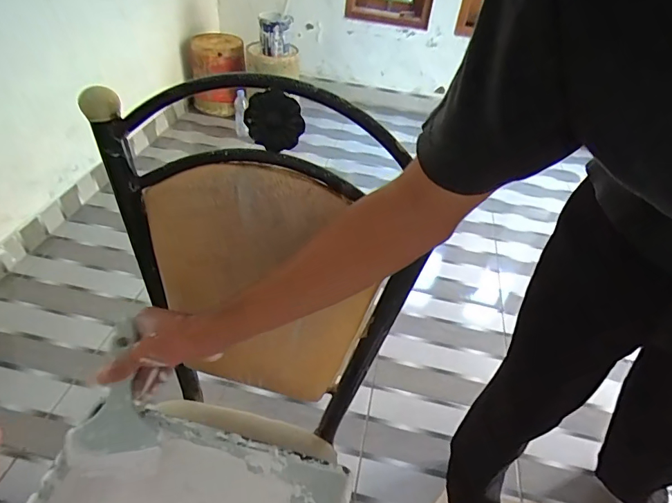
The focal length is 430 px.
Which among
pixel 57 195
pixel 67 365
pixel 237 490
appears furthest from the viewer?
pixel 57 195

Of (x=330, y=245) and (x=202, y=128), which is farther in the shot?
(x=202, y=128)

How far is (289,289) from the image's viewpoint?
1.382ft

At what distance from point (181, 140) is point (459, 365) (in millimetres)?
1917

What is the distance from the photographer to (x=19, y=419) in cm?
113.7

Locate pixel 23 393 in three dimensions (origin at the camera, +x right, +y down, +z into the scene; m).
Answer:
(-0.891, 0.404, 1.224)

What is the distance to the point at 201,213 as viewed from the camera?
1.590 feet

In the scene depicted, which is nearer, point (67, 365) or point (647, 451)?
point (647, 451)

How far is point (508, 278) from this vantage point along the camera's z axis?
67.77 inches

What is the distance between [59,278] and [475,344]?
4.924 feet

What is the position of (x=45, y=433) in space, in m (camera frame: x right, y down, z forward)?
(-0.764, 0.479, 1.130)

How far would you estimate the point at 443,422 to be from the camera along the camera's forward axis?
123.4 centimetres

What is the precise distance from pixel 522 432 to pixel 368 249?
1.786 feet

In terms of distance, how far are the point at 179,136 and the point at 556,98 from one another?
245.9 cm

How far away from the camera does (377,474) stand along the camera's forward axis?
1.116 meters

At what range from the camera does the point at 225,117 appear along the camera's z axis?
255.1cm

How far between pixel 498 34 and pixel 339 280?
248 millimetres

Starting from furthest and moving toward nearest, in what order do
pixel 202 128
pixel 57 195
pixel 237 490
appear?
pixel 202 128
pixel 57 195
pixel 237 490

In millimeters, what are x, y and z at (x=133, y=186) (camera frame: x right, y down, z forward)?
(-244, -79, 517)

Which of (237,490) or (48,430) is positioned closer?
(237,490)

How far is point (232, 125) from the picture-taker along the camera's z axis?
2593mm

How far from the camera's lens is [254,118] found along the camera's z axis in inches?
18.20

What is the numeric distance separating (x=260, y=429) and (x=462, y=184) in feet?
1.748
